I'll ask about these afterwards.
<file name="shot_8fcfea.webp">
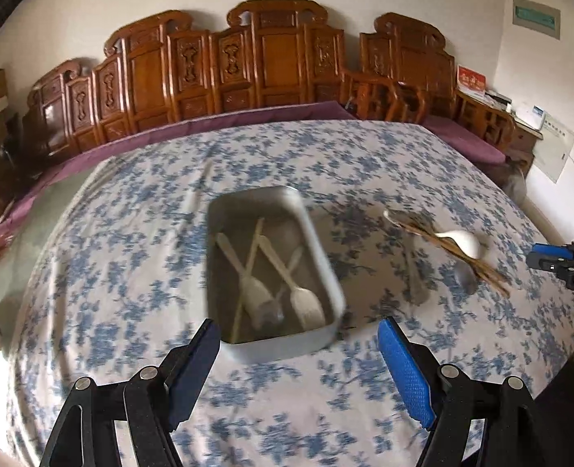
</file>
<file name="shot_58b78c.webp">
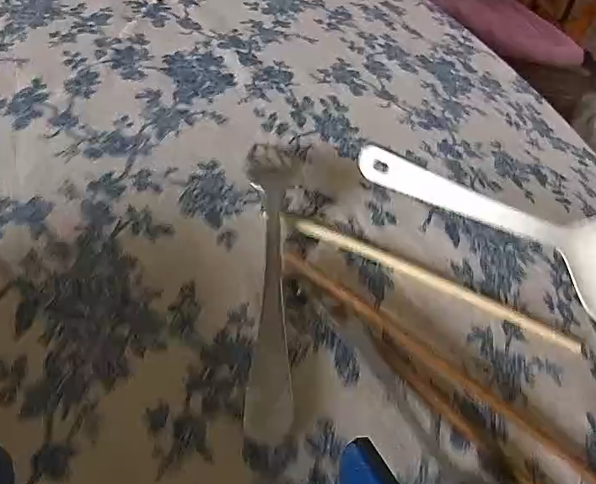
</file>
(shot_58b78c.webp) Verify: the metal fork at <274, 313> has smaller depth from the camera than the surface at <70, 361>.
Nope

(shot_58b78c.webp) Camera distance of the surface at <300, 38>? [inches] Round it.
The camera is 16 inches from the surface at <300, 38>.

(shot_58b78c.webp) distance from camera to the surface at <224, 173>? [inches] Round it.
It's roughly 11 inches from the lens.

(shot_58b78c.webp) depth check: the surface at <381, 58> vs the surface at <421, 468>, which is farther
I think the surface at <381, 58>.

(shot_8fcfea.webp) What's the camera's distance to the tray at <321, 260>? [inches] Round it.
10 inches, roughly.

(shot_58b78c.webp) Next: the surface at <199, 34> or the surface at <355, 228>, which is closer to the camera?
The surface at <355, 228> is closer.

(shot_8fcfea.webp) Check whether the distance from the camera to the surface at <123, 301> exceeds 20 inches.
Nope

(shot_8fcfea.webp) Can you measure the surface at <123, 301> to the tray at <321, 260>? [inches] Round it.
~10 inches

